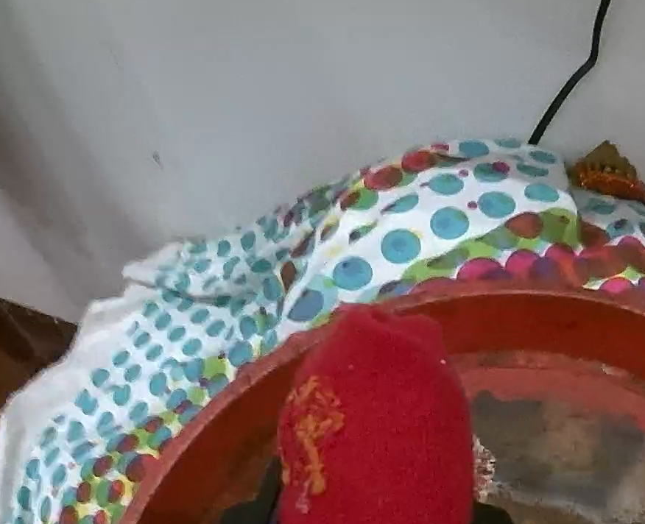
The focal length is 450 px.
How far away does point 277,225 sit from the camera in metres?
0.48

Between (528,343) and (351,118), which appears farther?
(351,118)

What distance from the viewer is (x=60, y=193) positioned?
716 mm

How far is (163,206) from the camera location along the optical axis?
614 mm

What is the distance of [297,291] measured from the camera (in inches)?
11.48

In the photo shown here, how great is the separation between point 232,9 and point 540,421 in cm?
41.1

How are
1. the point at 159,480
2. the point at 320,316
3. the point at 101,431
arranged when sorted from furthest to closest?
the point at 101,431 → the point at 320,316 → the point at 159,480

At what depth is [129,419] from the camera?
37.7 cm

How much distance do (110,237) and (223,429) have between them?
656 millimetres

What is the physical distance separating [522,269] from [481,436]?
10.6 cm

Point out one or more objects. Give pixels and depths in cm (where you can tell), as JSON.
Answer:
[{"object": "big red basin", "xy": [592, 317], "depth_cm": 18.8}, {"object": "red knitted sock", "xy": [371, 427]}]

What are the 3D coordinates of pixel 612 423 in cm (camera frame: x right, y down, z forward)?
(13.6, 7.1, 17.0)

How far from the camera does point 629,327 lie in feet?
0.58

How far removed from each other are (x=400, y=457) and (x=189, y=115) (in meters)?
0.48

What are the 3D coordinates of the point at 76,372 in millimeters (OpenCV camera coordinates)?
(-298, 118, 473)

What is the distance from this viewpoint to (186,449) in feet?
0.55

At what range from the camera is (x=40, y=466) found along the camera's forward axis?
0.35 metres

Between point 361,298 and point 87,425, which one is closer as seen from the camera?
point 361,298
